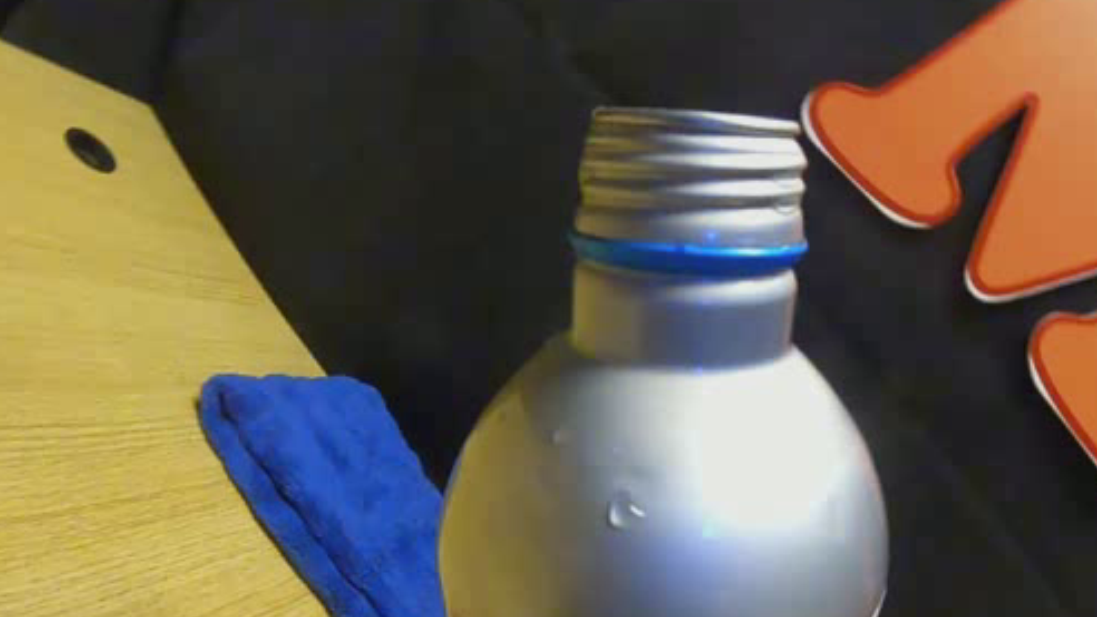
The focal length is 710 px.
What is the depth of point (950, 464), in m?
0.41
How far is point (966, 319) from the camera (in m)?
0.41
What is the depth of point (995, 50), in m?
0.40
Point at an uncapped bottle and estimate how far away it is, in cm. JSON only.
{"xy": [667, 542], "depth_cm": 7.6}
